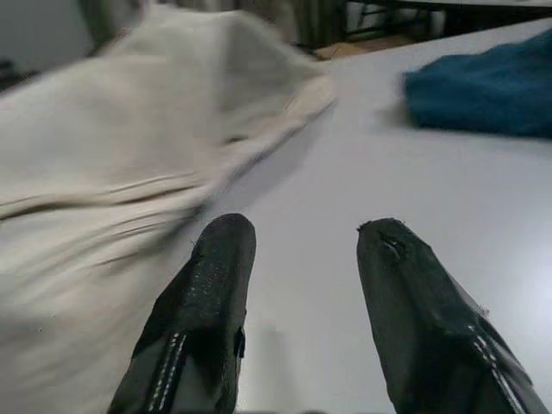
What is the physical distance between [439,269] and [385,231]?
1.7 centimetres

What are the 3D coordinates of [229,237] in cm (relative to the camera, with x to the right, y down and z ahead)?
(-1.1, 0.7, 8.0)

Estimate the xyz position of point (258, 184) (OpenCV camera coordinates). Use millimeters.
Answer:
(-15, -17, 265)

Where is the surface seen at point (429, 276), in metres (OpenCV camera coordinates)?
(0.029, 0.013, 0.067)

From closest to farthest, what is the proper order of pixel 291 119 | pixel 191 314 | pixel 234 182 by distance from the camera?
pixel 191 314
pixel 234 182
pixel 291 119

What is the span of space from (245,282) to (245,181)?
0.644 ft

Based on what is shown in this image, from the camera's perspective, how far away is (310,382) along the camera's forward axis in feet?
0.446

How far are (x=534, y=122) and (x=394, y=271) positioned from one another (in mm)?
301

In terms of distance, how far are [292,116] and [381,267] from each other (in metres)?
0.316

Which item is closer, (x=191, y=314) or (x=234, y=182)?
(x=191, y=314)

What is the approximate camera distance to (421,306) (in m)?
0.063

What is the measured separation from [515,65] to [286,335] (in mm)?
360

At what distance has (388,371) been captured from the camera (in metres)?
0.072

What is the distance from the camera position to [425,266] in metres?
0.069

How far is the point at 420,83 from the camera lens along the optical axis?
1.103ft

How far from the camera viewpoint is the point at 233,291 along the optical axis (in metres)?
0.065

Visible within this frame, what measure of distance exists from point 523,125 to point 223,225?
1.014 feet

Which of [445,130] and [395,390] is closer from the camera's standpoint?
[395,390]

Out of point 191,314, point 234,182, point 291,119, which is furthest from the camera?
point 291,119

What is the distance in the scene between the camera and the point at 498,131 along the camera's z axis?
299 mm

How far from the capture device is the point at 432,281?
6.6 centimetres

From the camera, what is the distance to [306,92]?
0.424 meters
